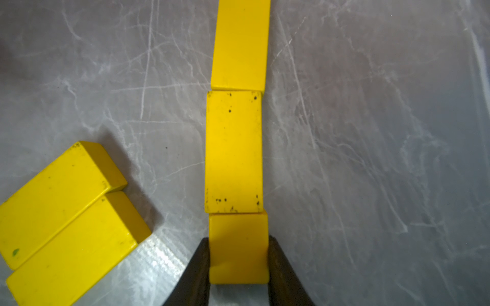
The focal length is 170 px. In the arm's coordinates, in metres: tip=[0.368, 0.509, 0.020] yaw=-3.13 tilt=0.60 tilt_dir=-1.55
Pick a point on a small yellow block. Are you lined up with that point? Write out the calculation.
Small yellow block: pixel (239, 233)
Going straight down, the gripper lands at: (240, 247)
Error right in the image ≈ -0.001 m
Error up in the image ≈ 0.010 m
Image right, in the arm's axes = (cos(yaw), sin(yaw)) = (cos(-3.13), sin(-3.13)) = (-1.000, -0.012)
Image up, in the arm's axes = (-sin(yaw), cos(yaw)) = (0.012, -1.000)
Move = error right × image right + error up × image up = -0.001 × (-1.000, -0.012) + 0.010 × (0.012, -1.000) = (0.001, -0.010) m
Target = tip + move = (0.368, 0.509) + (0.001, -0.010) = (0.369, 0.499) m
Distance to move = √(0.001² + (-0.010)²) = 0.010 m
Lined up (within 0.02 m)? 0.010 < 0.02, so yes
